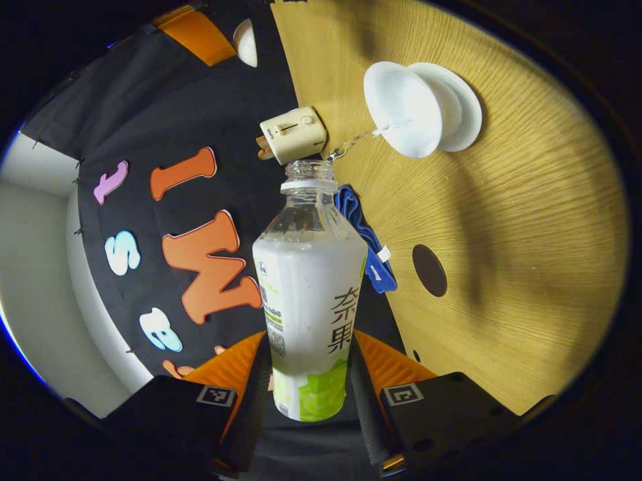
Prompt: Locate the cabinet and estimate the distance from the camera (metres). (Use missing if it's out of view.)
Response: missing

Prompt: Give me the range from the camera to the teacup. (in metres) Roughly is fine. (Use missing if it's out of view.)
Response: 0.13 m

